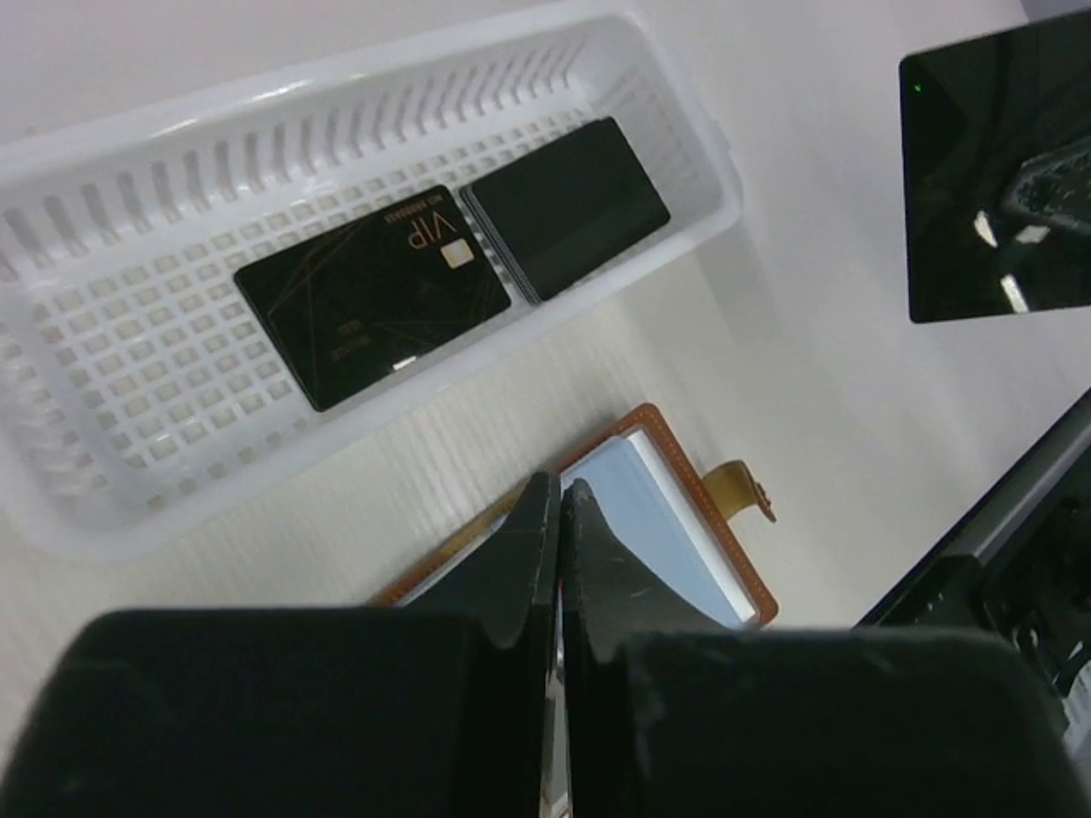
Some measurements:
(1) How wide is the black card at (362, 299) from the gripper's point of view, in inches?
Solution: 2.1 inches
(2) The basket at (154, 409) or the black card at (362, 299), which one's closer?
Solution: the basket
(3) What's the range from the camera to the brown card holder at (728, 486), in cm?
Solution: 27.1 centimeters
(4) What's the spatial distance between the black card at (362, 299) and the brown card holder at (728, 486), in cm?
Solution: 15.9 centimeters
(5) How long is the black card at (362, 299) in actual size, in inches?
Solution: 3.3 inches
